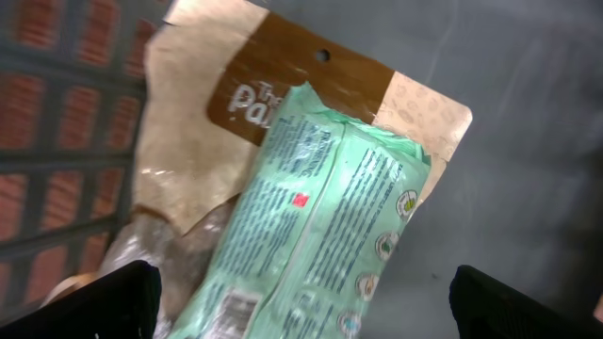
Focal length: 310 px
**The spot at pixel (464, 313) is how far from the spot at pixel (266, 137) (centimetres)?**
~9.0 centimetres

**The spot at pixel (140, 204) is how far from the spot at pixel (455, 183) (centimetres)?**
~14.9 centimetres

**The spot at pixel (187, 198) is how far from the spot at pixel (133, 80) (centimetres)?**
~6.2 centimetres

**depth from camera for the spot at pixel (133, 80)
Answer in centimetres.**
14.1 centimetres.

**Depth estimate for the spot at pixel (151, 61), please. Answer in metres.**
0.140 metres.

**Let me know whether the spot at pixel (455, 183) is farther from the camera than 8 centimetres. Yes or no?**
Yes.

